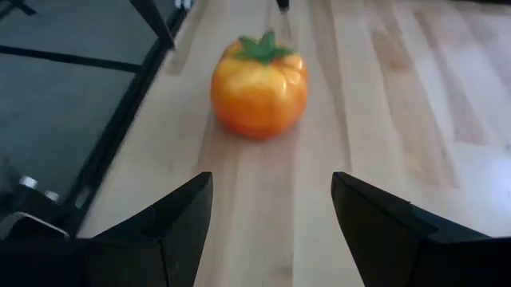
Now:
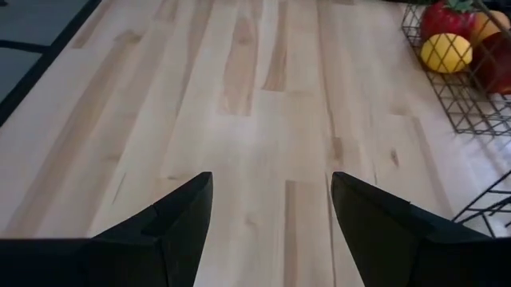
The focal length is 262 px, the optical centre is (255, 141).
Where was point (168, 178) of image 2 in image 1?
out of view
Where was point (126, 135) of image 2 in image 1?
[289, 227]
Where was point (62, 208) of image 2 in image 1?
out of view
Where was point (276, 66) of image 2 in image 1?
[456, 104]
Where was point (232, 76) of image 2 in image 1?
[405, 120]
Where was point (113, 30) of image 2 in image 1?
[217, 48]
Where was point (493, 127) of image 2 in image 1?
out of view
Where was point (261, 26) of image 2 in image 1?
[407, 45]
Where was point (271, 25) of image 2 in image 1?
[420, 43]
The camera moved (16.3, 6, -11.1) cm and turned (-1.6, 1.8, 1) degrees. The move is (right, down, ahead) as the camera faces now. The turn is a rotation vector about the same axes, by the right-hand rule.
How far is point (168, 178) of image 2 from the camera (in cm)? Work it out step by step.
Match in image 1: out of view, so can't triangulate
Depth ≈ 26.7 cm
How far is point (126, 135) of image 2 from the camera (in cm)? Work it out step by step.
Match in image 1: (289, 227)
Lens distortion: small
Without the rotation = (289, 227) rotated by (1.6, -1.8, -1) degrees = (282, 218)
Parallax in x = 282 - 126 = 156 px
Pixels from centre = 282 - 255 = 27 px
Depth = (focal length * move right - pixels from centre * move ahead) / parallax = (262 * 16.3 - 27 * (-11.1)) / 156 = (4270.6 - (-299.7)) / 156 = 4570.3 / 156 = 29.3 cm
